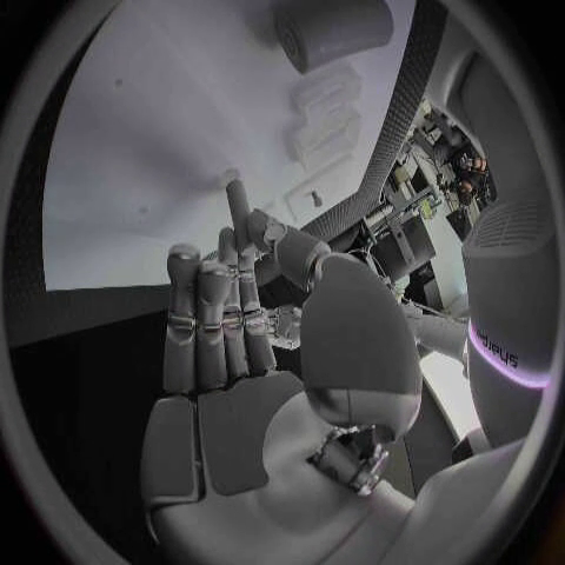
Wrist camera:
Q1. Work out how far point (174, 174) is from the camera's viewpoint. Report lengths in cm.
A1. around 9.6 centimetres

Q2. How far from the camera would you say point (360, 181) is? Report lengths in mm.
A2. around 291 millimetres

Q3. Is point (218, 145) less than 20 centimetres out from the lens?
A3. yep

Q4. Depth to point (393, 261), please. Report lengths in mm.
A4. around 1070 millimetres

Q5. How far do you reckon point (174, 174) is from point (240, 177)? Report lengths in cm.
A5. around 6.4 centimetres

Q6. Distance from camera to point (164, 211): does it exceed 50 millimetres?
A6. yep

